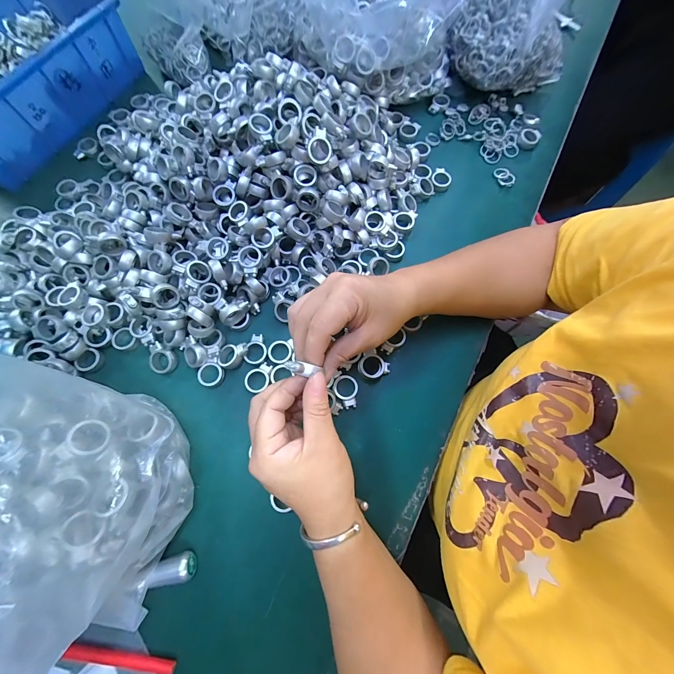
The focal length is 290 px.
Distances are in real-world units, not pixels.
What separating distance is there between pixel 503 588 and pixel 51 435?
0.318 meters

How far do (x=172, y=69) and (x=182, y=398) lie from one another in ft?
1.562

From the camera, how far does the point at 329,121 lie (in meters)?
0.321

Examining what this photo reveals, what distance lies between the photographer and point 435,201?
0.383m

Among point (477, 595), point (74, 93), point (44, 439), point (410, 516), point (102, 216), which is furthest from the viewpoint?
point (74, 93)

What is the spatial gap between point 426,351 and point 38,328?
1.338ft

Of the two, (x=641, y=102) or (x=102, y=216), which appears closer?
(x=102, y=216)

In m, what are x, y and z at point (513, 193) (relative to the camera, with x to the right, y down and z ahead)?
(0.228, -0.186, 0.378)

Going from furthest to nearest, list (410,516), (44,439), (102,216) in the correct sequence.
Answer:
1. (102,216)
2. (410,516)
3. (44,439)

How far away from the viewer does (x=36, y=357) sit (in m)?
0.303

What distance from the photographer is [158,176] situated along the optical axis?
0.342 m

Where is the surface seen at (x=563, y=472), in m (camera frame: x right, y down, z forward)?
(0.144, 0.086, 0.186)

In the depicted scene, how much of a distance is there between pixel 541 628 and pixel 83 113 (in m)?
0.691

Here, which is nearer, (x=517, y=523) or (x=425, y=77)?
(x=517, y=523)

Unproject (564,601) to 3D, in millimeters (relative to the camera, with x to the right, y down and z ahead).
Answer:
(113, 131, 145)

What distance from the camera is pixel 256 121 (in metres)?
0.326

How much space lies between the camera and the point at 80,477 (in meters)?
0.206

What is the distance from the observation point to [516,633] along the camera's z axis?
146 mm

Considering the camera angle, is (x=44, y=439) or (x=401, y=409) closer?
(x=44, y=439)

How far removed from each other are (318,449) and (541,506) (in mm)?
149

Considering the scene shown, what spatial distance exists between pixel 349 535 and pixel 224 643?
165mm

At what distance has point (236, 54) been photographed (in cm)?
44.3

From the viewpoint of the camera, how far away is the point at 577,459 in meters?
0.186
